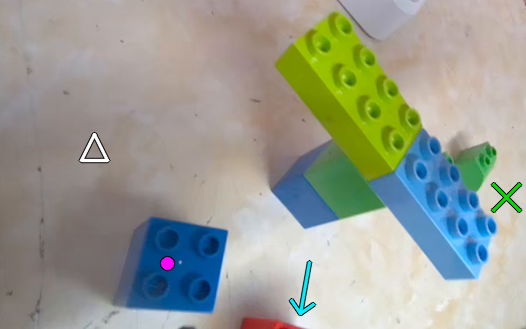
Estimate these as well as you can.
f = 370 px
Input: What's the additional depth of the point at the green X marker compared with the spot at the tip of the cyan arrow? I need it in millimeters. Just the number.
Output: 113
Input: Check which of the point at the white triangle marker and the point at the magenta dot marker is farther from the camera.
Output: point at the white triangle marker
